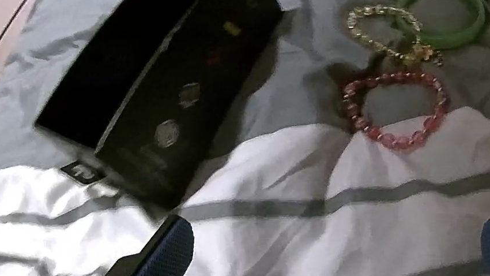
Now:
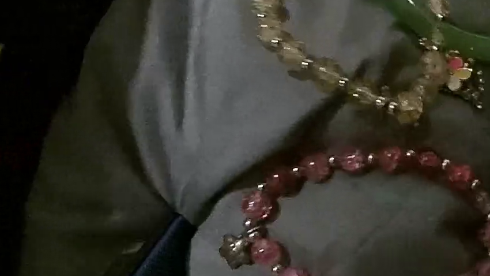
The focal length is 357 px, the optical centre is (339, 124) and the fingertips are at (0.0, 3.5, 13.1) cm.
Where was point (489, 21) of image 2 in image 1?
[444, 31]
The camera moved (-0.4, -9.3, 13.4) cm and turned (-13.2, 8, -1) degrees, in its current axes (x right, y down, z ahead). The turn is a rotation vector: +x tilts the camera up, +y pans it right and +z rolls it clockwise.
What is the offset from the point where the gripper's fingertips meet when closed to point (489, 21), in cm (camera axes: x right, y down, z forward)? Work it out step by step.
In image 1: (444, 31)
Lens distortion: large, but it has little effect on this depth
Corrected for the turn = (444, 31) rotated by (13.2, -8, 1) degrees = (401, -58)
Parallax in x = 401 - 489 = -88 px
Pixels from centre = 401 - 339 = 62 px
Depth = (focal length * move right - pixels from centre * move ahead) / parallax = (357 * (-0.4) - 62 * 13.4) / (-88) = (-142.8 - 830.8) / (-88) = -973.6 / (-88) = 11.1 cm
Right of the camera: about 5.1 cm
Down from the camera: about -3.5 cm
From the fingertips = (right, down, depth) - fingertips = (5.1, -3.5, 11.1) - (0.0, 3.5, 13.1) = (5.1, -7.0, -2.0) cm
If I closed now, would that point be between the fingertips? no
